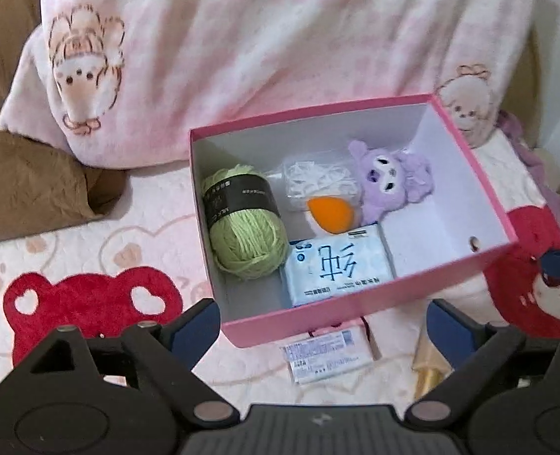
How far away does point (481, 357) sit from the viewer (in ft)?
0.245

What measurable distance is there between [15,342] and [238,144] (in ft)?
1.188

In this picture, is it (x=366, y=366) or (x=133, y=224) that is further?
(x=133, y=224)

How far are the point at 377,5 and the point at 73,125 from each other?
361 mm

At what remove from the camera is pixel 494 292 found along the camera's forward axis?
1.263 feet

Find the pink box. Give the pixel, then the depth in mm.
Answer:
(480,204), 353 mm

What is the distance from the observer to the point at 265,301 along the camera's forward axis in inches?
15.22

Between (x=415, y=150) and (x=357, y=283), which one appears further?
(x=415, y=150)

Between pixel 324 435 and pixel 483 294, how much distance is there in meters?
0.406

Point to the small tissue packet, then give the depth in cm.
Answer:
[327, 356], 34.5 cm

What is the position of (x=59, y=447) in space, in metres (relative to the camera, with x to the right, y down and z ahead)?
(-0.039, 0.037, 0.046)

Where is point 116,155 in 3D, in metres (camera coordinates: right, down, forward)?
(-0.192, -0.083, 0.399)

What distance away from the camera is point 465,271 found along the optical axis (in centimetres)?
34.3

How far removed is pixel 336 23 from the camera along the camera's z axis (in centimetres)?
36.1

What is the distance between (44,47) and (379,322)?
0.473m

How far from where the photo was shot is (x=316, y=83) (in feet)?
1.349

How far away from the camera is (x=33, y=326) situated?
361mm

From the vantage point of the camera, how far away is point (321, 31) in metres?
0.363

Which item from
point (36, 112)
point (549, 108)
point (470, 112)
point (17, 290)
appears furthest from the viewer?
point (549, 108)
